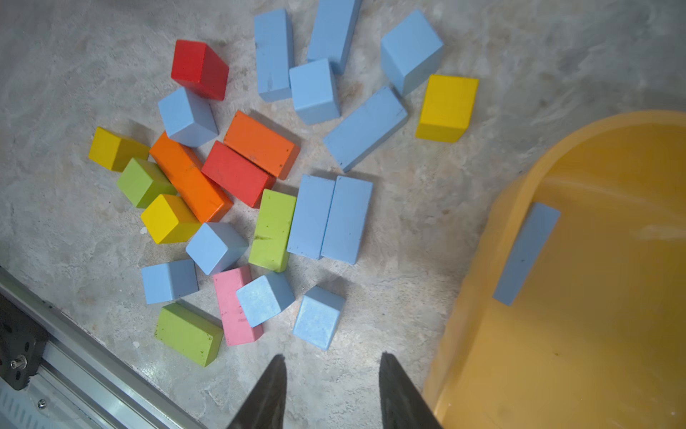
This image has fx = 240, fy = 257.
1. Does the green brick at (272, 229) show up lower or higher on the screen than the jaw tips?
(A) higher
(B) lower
(A)
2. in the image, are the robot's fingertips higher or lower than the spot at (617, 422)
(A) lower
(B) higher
(B)
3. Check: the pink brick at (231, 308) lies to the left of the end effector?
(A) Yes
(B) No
(A)
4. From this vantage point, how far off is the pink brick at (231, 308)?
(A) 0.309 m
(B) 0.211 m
(B)
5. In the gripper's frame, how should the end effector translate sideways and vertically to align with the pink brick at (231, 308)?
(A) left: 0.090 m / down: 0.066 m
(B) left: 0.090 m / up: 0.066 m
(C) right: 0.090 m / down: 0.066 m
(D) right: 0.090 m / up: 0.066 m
(A)
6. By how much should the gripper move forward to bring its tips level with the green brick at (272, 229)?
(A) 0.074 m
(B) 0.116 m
(B)
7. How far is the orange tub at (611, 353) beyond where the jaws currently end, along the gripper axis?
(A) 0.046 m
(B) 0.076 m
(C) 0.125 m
(A)
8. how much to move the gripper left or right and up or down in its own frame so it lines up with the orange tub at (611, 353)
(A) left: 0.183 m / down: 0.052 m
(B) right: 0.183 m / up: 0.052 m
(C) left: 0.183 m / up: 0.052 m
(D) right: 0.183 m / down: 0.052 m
(D)
